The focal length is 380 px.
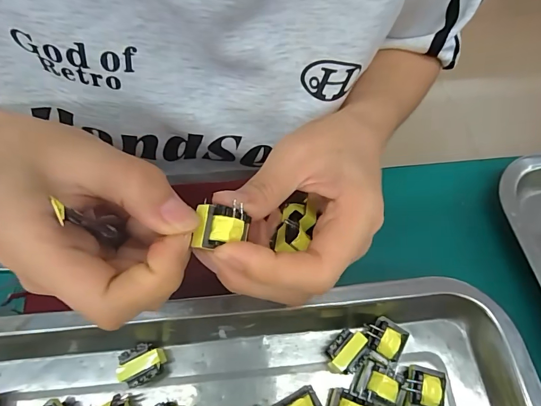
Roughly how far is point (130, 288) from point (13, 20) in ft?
0.570

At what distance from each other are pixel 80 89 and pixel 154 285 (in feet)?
0.537

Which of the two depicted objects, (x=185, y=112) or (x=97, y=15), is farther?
(x=185, y=112)

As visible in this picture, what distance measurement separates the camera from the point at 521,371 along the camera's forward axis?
0.711 feet

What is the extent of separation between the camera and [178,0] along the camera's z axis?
207 millimetres

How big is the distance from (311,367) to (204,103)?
18.8cm

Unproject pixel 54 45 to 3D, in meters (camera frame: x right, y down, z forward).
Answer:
(-0.123, -0.090, 0.217)

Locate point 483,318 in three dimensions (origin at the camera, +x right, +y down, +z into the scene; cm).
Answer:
(13.1, 7.1, 23.3)

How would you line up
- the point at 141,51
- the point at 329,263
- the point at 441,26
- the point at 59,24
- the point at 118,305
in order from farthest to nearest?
the point at 441,26 > the point at 141,51 > the point at 59,24 > the point at 329,263 > the point at 118,305

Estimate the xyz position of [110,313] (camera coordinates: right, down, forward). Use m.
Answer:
(-0.059, 0.041, 0.138)

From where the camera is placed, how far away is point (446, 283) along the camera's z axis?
24.0 centimetres

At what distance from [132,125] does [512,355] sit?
0.283 meters

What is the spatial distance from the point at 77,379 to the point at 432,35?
37.4 centimetres

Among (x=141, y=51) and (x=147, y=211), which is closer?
(x=147, y=211)

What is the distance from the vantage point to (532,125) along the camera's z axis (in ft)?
7.185

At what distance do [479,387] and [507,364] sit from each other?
0.022 m

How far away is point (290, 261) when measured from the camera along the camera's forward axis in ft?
0.517

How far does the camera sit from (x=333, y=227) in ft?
0.563

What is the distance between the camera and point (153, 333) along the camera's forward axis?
240mm

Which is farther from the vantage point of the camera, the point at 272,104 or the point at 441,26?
the point at 441,26

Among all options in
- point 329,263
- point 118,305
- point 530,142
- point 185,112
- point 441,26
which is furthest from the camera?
point 530,142

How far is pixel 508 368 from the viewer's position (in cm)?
22.1

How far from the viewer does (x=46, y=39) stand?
0.705ft
